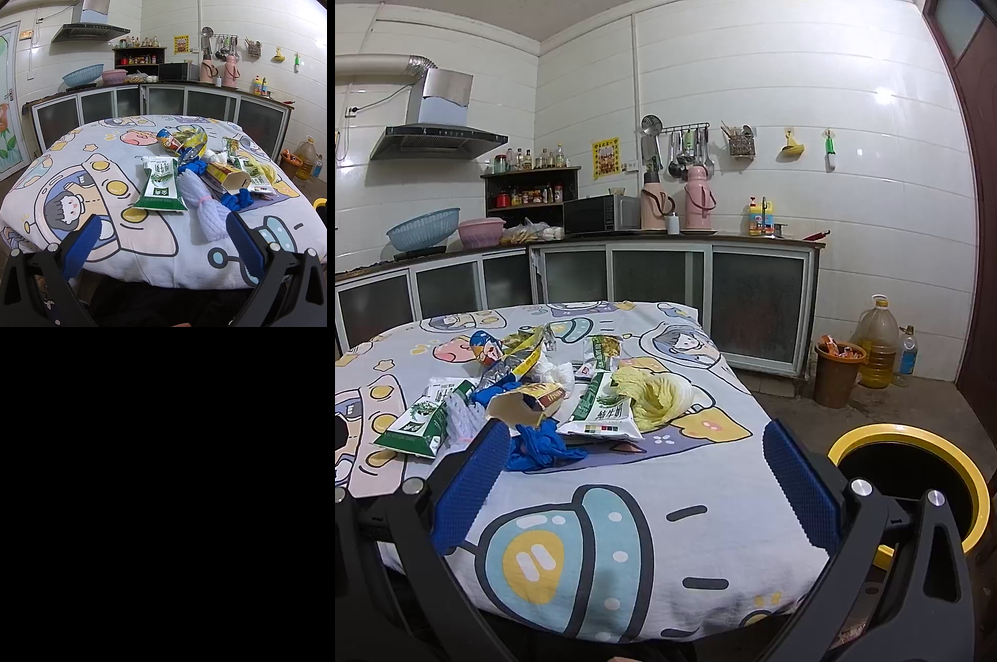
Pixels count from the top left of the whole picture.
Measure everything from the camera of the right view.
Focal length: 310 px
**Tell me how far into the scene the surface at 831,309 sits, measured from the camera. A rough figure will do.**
~1.8 m

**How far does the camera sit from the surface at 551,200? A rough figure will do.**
~2.4 m

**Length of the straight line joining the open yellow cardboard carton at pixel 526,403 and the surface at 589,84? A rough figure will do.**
~2.9 m

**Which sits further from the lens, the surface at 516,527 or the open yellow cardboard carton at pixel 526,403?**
The open yellow cardboard carton at pixel 526,403

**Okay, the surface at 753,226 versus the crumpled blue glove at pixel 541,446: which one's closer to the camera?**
The crumpled blue glove at pixel 541,446

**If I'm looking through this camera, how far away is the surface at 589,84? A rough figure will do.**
~2.0 m

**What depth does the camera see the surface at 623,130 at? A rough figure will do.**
~2.0 m

